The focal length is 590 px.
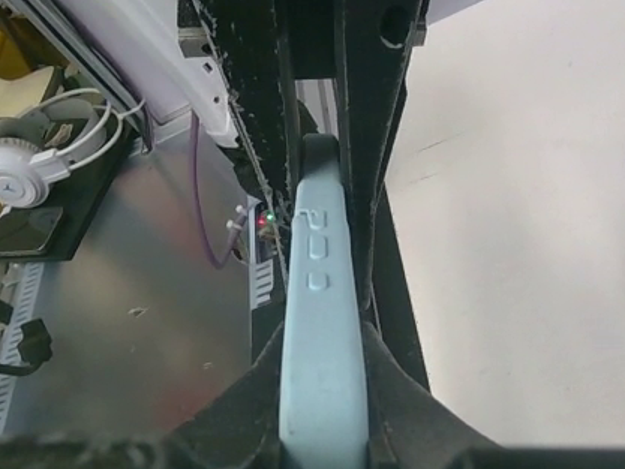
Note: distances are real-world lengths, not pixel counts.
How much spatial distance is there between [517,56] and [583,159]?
17.6 centimetres

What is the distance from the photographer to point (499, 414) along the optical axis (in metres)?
0.429

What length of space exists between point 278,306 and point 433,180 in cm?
20.4

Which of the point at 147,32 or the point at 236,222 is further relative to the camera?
the point at 236,222

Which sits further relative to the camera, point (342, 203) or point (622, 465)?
point (342, 203)

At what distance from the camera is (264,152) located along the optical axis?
0.154 metres

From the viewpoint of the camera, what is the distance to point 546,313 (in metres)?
0.458

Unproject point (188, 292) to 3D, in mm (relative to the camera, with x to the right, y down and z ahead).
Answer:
(-141, 67, 665)

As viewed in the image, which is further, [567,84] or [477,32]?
[477,32]

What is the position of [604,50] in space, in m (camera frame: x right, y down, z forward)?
(0.298, -0.188, 0.592)

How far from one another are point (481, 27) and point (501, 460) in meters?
0.744

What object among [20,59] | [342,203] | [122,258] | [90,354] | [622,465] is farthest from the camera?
[20,59]

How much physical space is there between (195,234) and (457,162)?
1.065ft

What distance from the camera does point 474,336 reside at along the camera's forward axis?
476 millimetres

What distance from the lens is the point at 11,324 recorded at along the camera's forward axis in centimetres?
78.3

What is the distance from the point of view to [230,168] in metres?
0.770

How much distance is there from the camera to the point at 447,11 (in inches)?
32.92

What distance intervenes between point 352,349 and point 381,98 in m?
0.072

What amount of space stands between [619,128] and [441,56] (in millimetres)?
250

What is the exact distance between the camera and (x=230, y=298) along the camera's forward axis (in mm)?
629

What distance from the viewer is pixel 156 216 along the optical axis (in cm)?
78.0

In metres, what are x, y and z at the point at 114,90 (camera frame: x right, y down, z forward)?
(-0.283, -0.205, 0.857)

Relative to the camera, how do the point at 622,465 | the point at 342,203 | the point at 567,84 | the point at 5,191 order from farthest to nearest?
the point at 5,191
the point at 567,84
the point at 342,203
the point at 622,465
